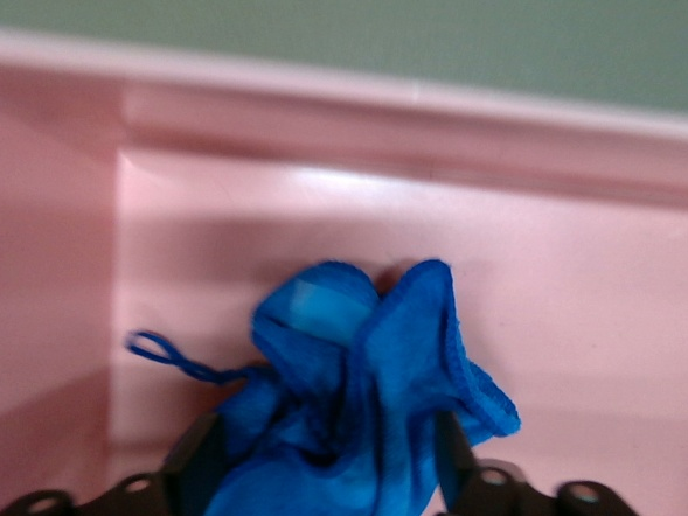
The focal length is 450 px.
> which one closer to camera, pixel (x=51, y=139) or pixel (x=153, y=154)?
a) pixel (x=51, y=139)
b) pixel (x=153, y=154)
a) pixel (x=51, y=139)
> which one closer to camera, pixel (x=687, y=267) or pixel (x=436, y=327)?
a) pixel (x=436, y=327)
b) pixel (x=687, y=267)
a) pixel (x=436, y=327)
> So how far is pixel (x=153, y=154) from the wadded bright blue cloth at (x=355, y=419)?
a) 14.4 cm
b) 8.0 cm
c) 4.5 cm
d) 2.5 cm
a) 14.4 cm
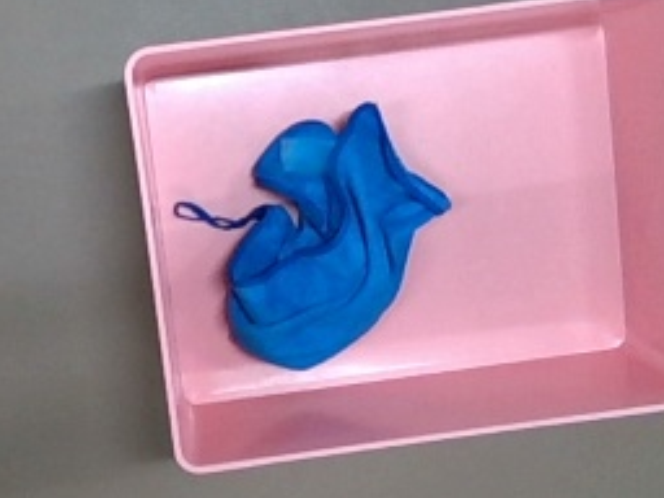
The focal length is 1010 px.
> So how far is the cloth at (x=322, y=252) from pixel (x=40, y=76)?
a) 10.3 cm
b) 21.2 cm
b) 21.2 cm
